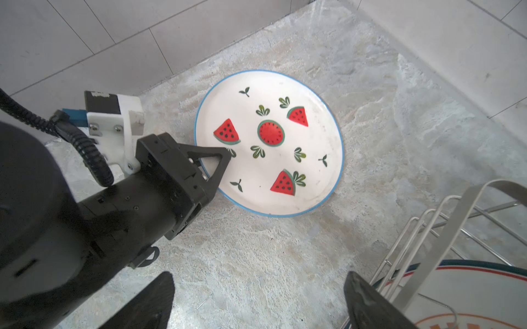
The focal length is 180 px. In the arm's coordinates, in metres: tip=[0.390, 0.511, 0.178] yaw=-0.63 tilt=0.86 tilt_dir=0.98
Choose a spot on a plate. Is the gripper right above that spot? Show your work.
Plate: at (262, 115)
Where the gripper would land: (256, 268)
Gap right in the image ≈ 0.010 m
Gap up in the image ≈ 0.194 m
Image right, in the arm's axes = (cos(yaw), sin(yaw)) = (cos(-0.63), sin(-0.63)) = (0.808, -0.589)
Image up, in the arm's axes = (-sin(yaw), cos(yaw)) = (0.589, 0.808)
Move = gap right × image right + gap up × image up = 0.010 × (0.808, -0.589) + 0.194 × (0.589, 0.808) = (0.122, 0.151) m
Goal = tip + move = (0.390, 0.511) + (0.122, 0.151) = (0.512, 0.662) m
Distance to move = √(0.122² + 0.151²) = 0.194 m
Lined up (within 0.02 m)? 0.194 ≥ 0.02, so no
